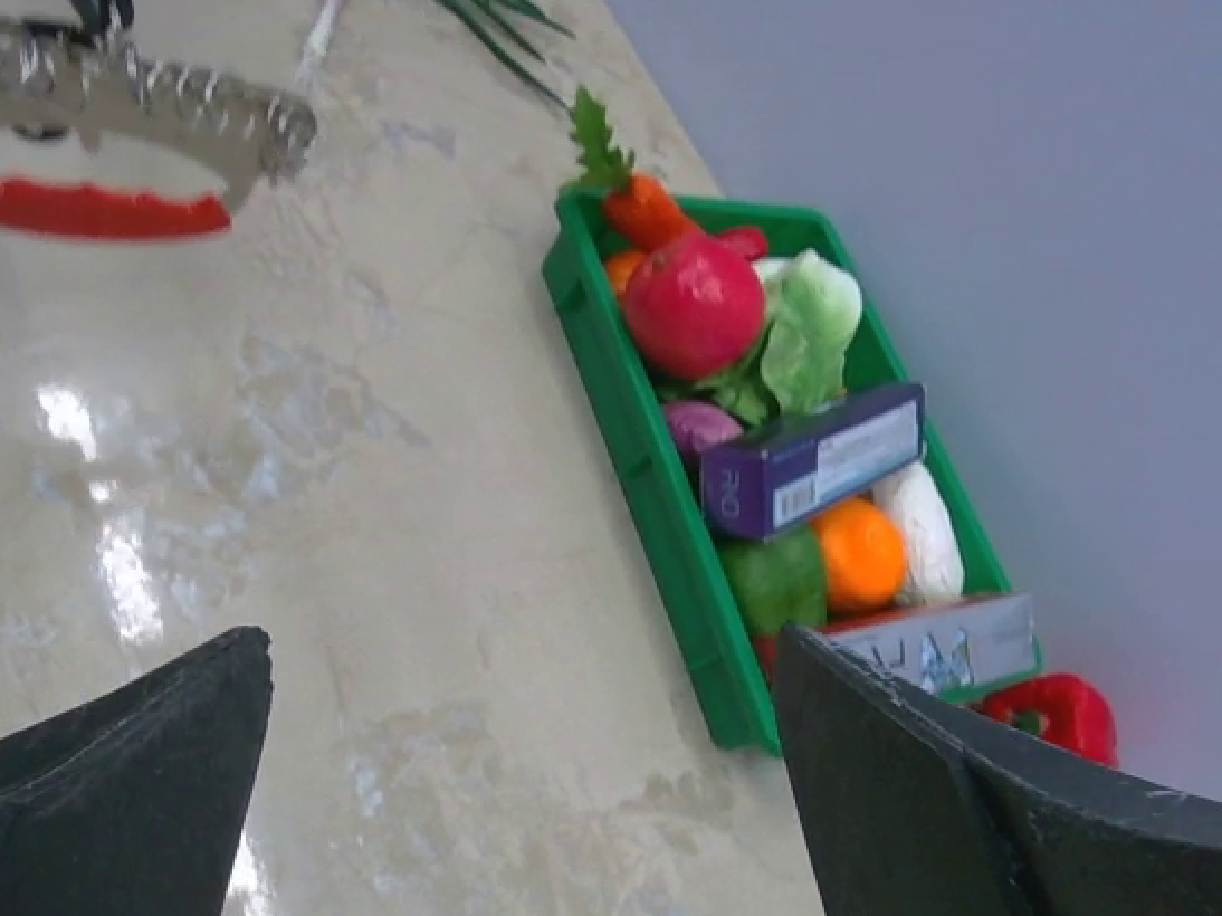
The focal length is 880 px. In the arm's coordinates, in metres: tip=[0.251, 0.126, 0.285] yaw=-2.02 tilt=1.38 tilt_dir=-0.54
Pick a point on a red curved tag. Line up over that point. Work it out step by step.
Red curved tag: pixel (79, 211)
Going straight down, the gripper lands at: (246, 853)
Gap right in the image ≈ -0.114 m
Gap up in the image ≈ 0.213 m
Image right, in the arm's axes = (cos(yaw), sin(yaw)) = (cos(-2.02), sin(-2.02)) = (-0.434, -0.901)
Image up, in the arm's axes = (-sin(yaw), cos(yaw)) = (0.901, -0.434)
Move = gap right × image right + gap up × image up = -0.114 × (-0.434, -0.901) + 0.213 × (0.901, -0.434) = (0.241, 0.010) m
New position = tip + move = (0.251, 0.126) + (0.241, 0.010) = (0.492, 0.136) m
Distance to move = √(0.241² + 0.010²) = 0.241 m
Already lined up (within 0.02 m)? 0.241 ≥ 0.02, so no
